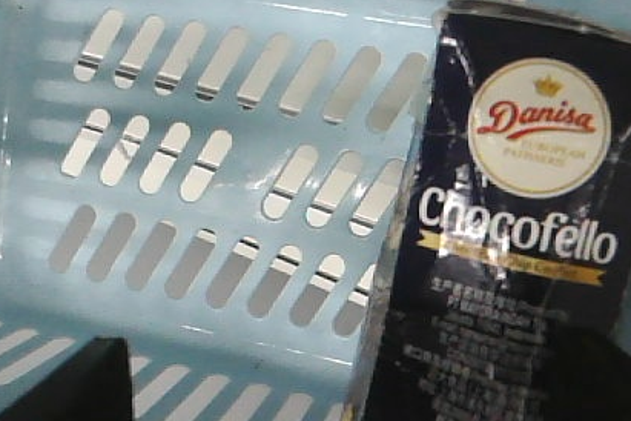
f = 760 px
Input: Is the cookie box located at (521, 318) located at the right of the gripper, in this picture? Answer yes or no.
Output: yes
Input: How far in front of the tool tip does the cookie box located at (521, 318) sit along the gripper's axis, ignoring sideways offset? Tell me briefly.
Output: Something like 0.006m.
